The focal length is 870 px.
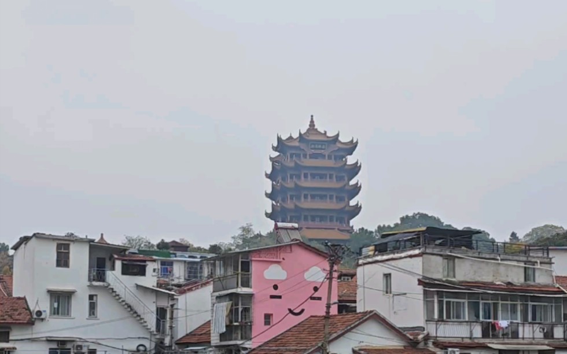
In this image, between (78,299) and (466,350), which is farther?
(78,299)

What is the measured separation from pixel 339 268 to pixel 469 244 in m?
18.5

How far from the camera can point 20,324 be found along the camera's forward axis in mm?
43156

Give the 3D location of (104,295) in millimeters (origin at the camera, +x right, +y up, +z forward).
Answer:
(-9584, -6333, 46344)

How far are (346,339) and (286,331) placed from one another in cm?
441

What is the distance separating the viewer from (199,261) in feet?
195

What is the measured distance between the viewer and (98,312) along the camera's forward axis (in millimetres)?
45938

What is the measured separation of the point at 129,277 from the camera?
47438mm

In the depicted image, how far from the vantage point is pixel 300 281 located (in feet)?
139

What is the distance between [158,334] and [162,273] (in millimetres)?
10972

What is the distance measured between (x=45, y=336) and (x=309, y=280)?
13751 mm

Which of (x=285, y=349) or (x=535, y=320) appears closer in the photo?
(x=285, y=349)

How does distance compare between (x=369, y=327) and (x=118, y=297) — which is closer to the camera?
(x=369, y=327)

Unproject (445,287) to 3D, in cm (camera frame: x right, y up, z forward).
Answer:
(692, -473, 3694)

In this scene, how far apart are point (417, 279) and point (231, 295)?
938 centimetres

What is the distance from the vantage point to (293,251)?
42.6 m

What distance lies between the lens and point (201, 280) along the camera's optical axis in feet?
173

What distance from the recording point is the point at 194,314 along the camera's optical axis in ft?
158

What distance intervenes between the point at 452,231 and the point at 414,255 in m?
3.12

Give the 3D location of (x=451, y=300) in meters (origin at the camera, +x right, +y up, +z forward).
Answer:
(7.25, -5.33, 37.34)

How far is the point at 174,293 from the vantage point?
157 ft
